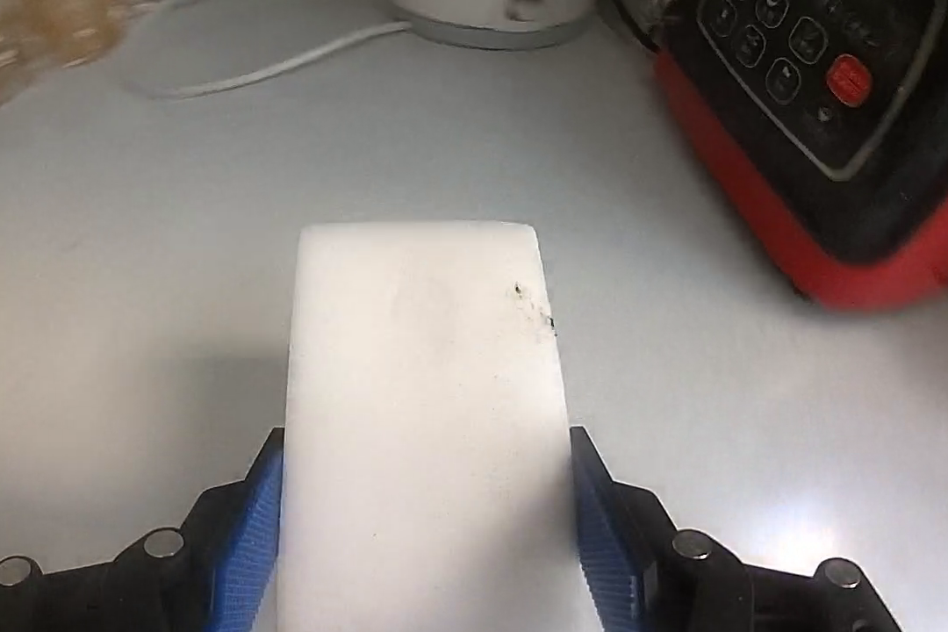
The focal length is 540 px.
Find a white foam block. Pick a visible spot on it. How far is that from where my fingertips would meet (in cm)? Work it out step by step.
Where the fingertips would meet: at (430, 453), depth ≈ 12.9 cm
White foam block: at (420, 394), depth ≈ 11.0 cm
Forward = object depth - fingertip depth = 11.0 - 12.9 = -1.9 cm
Right of the fingertips ≈ -0.2 cm
Down from the fingertips ≈ -1.8 cm
Straight-line distance = √(forward² + right² + down²) = √((-1.9)² + (-0.2)² + (-1.8)²) = 2.6 cm
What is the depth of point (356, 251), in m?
0.126
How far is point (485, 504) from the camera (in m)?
0.101
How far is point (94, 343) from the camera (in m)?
0.208
